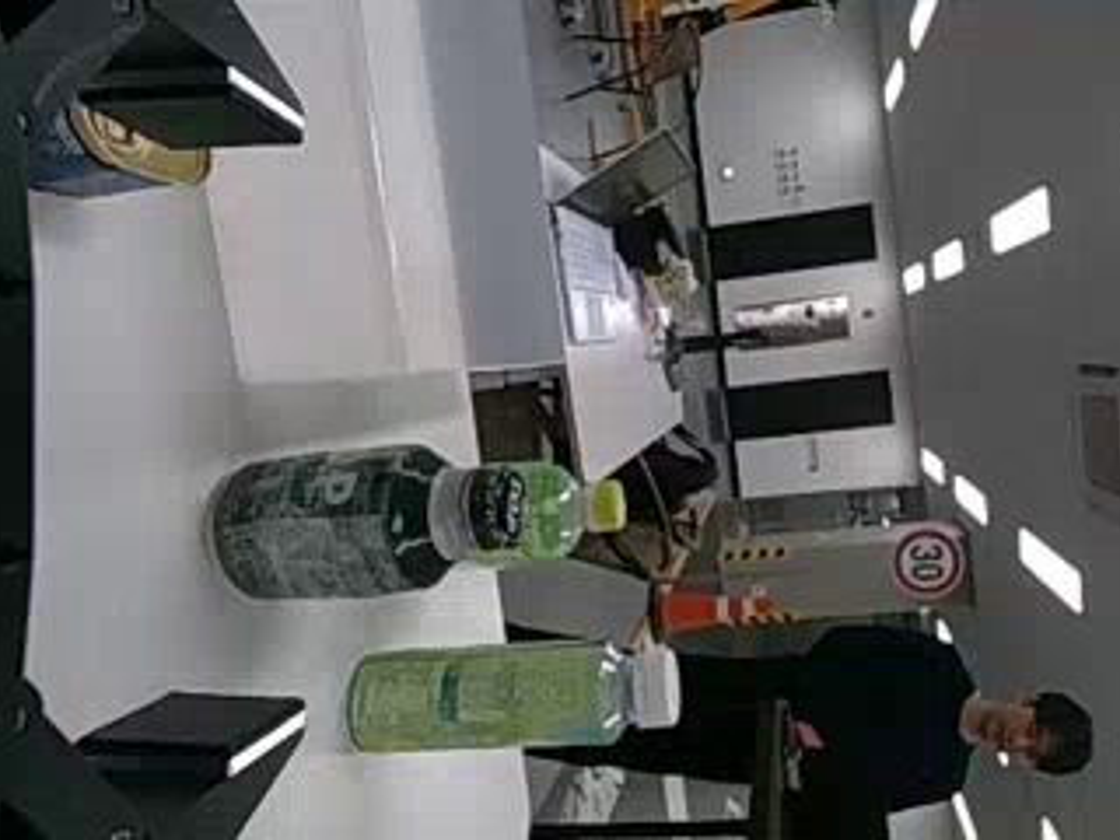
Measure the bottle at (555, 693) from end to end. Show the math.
Physical span ≈ 18.4 cm
Endpoints: (347, 701), (676, 689)
Span in the image = √((676 - 347)² + (701 - 689)²) = 329 px
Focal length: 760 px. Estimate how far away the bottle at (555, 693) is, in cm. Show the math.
Distance from the camera = focal length × physical span / span in the image = 760 × 18.4 / 329 = 42.5 cm
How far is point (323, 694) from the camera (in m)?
0.407
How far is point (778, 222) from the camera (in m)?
7.453
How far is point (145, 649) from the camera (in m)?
0.300
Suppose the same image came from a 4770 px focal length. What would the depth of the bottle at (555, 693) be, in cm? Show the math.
Distance from the camera = focal length × physical span / span in the image = 4770 × 18.4 / 329 = 266.8 cm
